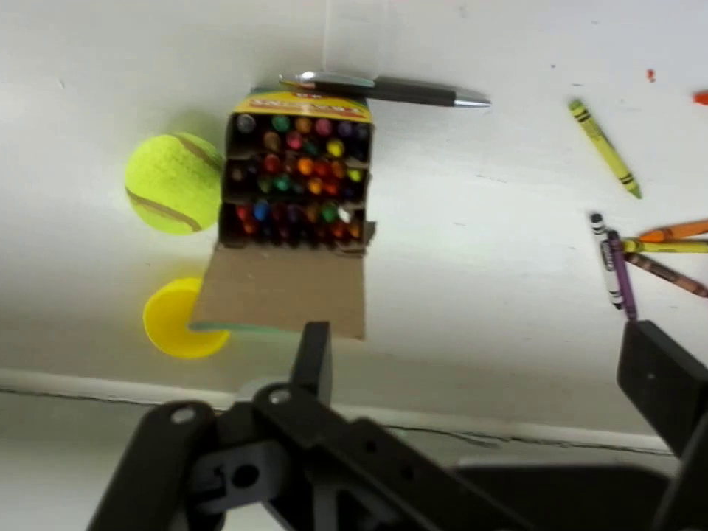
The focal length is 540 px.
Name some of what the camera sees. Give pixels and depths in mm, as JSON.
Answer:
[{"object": "pen", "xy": [410, 92], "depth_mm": 343}, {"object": "single crayon", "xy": [605, 151], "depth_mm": 364}, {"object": "tennis ball", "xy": [174, 183], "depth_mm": 315}, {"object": "bowl", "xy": [170, 328], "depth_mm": 392}, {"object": "bench", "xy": [484, 184], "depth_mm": 376}]

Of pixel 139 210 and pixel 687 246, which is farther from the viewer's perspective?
pixel 687 246

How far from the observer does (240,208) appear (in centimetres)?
26.7

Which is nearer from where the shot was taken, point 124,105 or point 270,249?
point 270,249

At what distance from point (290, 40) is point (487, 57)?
123 millimetres

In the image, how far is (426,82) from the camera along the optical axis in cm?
34.5

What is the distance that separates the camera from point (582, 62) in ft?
1.120

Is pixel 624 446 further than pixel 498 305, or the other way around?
pixel 624 446

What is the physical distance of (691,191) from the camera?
382mm

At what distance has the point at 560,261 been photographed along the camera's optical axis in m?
0.405

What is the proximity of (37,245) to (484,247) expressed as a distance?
1.047 ft

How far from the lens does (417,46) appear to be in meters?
0.336

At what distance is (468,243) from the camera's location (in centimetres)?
39.6

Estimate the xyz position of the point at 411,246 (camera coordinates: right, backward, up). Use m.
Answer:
(0.043, -0.396, 0.014)

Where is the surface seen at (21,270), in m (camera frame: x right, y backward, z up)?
(-0.238, -0.400, -0.003)

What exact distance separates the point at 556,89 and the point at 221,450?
0.325 meters

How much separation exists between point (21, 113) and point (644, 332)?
1.224 feet

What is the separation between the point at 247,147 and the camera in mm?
268
